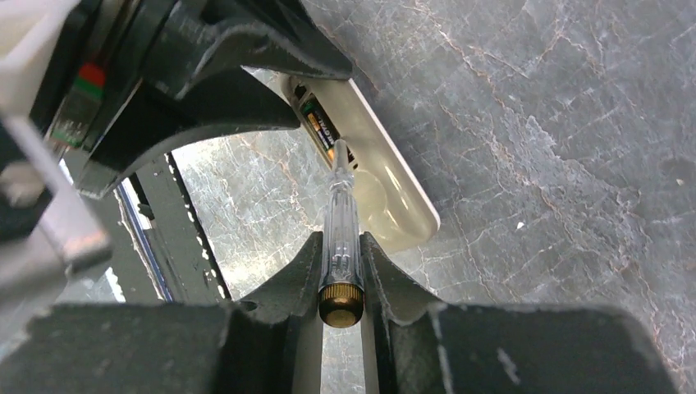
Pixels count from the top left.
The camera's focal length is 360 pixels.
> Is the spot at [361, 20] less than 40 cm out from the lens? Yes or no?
yes
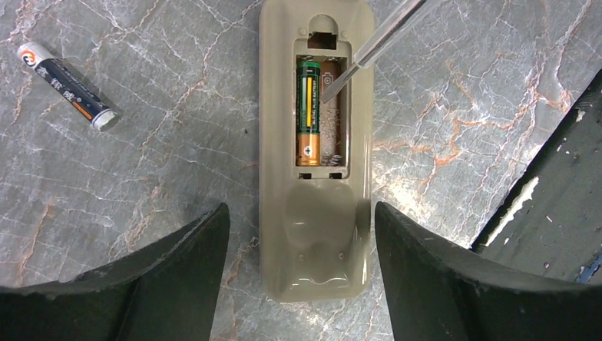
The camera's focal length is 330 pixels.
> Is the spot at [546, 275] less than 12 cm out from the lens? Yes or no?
no
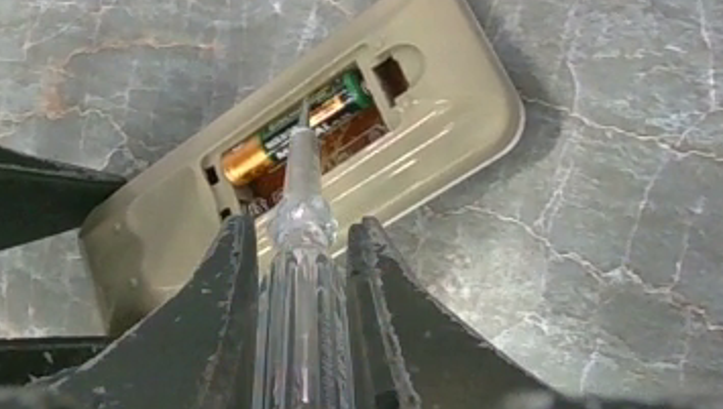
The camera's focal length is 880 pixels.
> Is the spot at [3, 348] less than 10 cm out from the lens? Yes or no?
no
